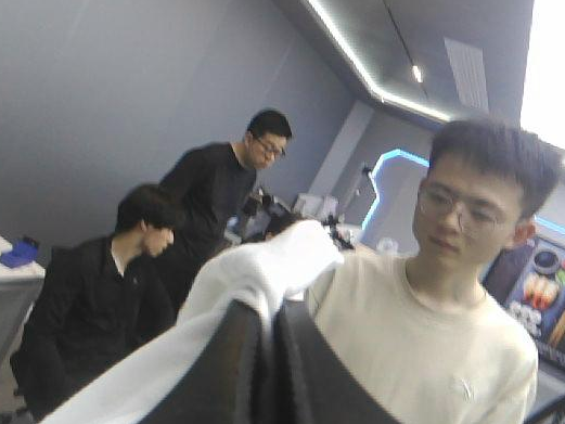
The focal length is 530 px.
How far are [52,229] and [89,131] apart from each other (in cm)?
57.6

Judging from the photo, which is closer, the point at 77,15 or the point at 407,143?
the point at 77,15

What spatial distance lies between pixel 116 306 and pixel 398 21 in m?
2.72

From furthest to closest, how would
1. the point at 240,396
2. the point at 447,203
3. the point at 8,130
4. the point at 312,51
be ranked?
the point at 312,51, the point at 8,130, the point at 447,203, the point at 240,396

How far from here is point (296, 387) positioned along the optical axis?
0.275 ft

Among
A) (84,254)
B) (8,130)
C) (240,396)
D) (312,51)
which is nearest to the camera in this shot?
(240,396)

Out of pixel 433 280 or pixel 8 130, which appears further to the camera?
pixel 8 130

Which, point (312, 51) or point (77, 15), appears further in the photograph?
point (312, 51)

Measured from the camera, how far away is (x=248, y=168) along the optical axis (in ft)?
7.56

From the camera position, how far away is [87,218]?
10.097ft

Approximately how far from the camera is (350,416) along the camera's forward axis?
0.248ft

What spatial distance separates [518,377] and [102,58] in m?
2.47

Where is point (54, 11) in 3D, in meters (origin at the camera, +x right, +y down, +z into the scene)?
(-1.018, -0.898, 2.352)

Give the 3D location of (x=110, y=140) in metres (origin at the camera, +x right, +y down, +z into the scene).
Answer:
(-0.968, -0.402, 2.970)

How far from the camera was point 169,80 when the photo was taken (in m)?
3.17

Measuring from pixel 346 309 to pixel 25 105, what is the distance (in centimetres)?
213.1

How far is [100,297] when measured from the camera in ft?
5.59

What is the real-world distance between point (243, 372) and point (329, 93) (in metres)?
5.12

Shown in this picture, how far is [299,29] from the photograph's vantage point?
163.36 inches

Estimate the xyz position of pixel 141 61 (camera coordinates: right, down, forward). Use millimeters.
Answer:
(-777, -832, 2913)

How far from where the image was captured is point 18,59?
2.31 metres

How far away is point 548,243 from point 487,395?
415.9 centimetres

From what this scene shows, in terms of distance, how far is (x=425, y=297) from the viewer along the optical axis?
2.759 ft
